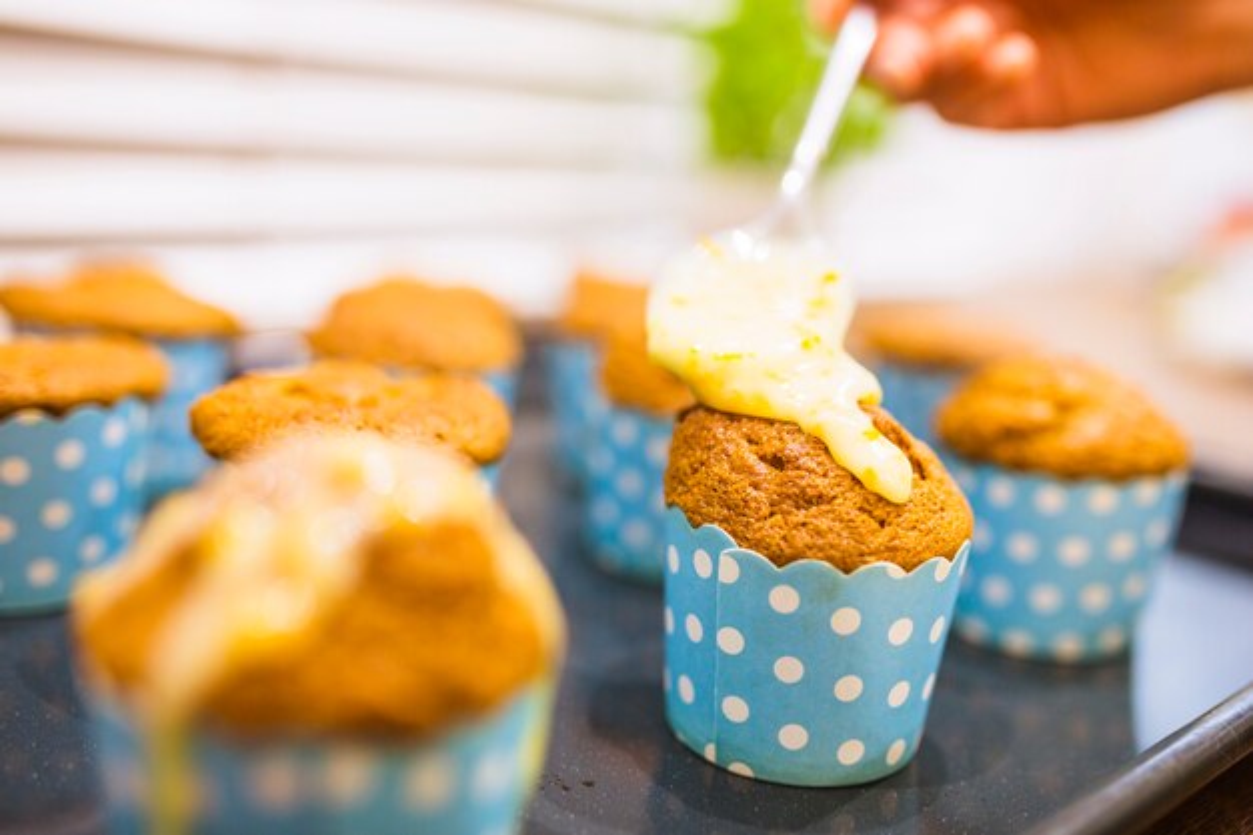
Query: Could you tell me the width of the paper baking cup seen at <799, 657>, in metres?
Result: 0.051 metres or so.
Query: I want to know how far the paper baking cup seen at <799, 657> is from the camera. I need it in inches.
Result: Estimated at 13.4 inches.
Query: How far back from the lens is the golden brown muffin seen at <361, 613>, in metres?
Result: I'd estimate 0.254 metres.
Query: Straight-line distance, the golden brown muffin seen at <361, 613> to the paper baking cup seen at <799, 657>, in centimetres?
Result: About 11.2 centimetres apart.
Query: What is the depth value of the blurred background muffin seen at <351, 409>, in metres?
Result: Its depth is about 0.364 metres.
